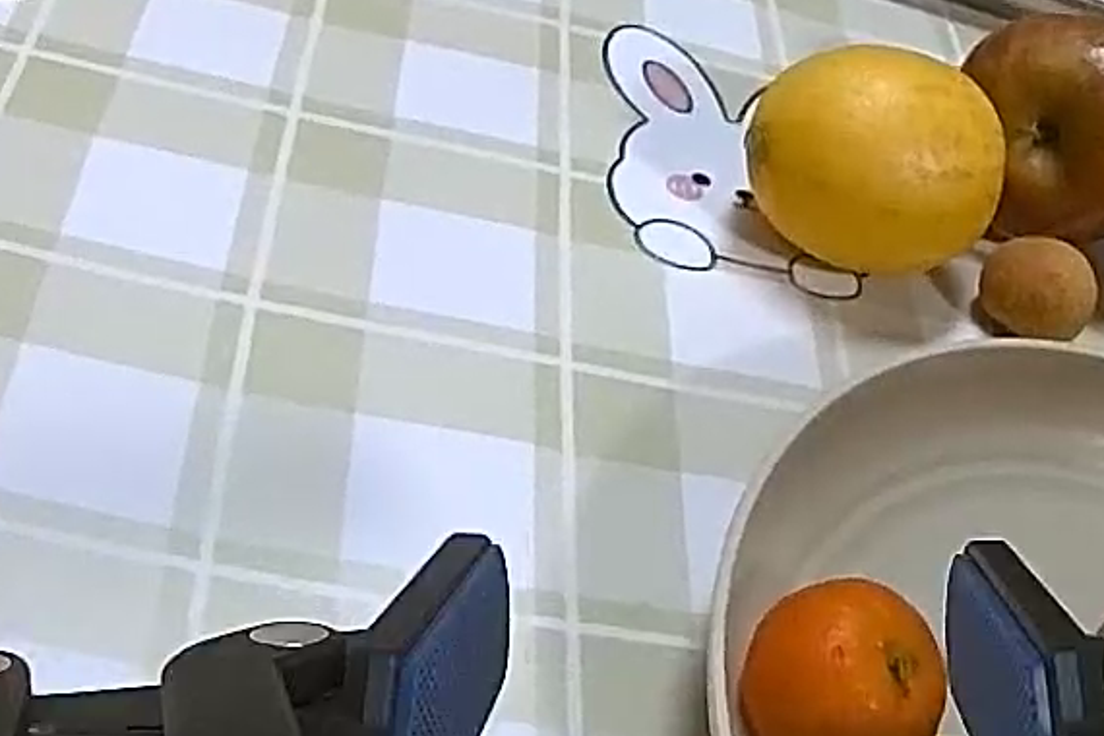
If you cut the photo vertically between the apple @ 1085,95 and the pale yellow fruit @ 868,148, would the pale yellow fruit @ 868,148 be on the right-hand piece? no
If I add a logo on one half, which half keeps it off the apple, left or right? left
